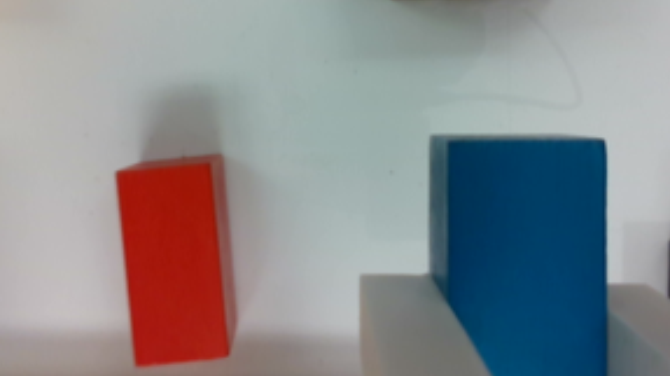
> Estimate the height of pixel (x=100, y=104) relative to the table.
0.0 cm.
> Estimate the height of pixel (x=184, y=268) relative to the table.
2.9 cm.
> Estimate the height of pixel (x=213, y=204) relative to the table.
2.8 cm.
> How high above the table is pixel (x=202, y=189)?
2.9 cm.
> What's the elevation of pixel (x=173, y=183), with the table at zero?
2.9 cm.
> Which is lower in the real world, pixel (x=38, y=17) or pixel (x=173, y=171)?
Pixel (x=38, y=17).
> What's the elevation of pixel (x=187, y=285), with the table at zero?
2.9 cm.
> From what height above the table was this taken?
24.6 cm.
